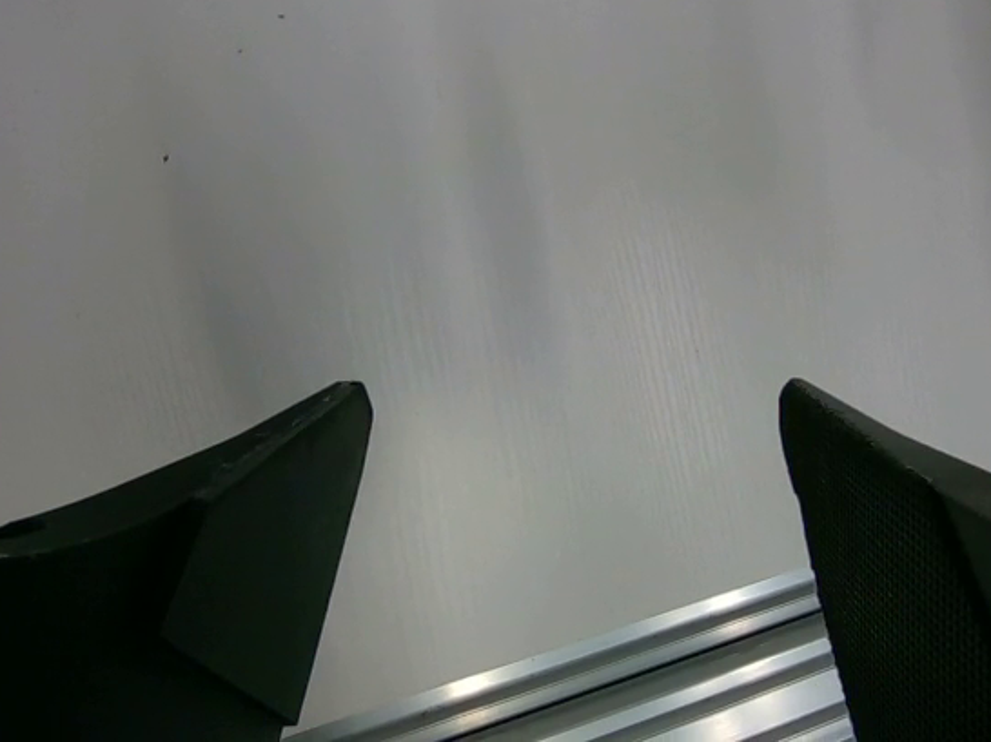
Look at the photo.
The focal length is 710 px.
The remaining forward travel before the fingers are even with the metal rail located at [699, 668] is 1.1 centimeters.
Taken left-right from the claw, the metal rail located at [699, 668] is located 7.0 centimeters to the right.
